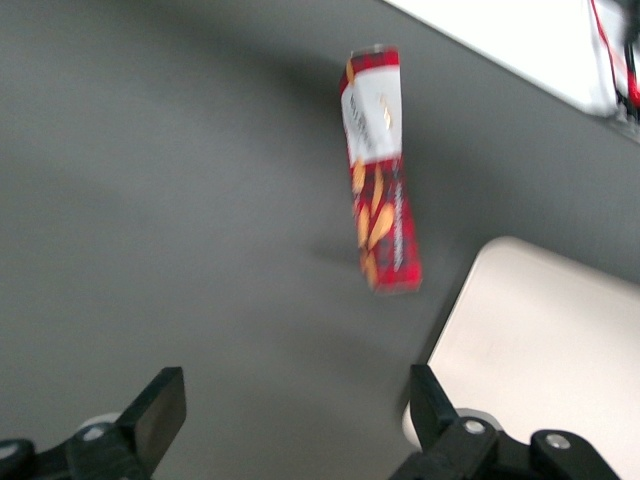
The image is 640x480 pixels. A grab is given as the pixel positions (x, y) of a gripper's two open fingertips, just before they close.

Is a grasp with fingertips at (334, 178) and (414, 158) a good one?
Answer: Yes

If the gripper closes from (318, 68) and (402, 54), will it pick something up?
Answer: No

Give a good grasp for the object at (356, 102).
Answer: [[341, 179], [407, 171]]

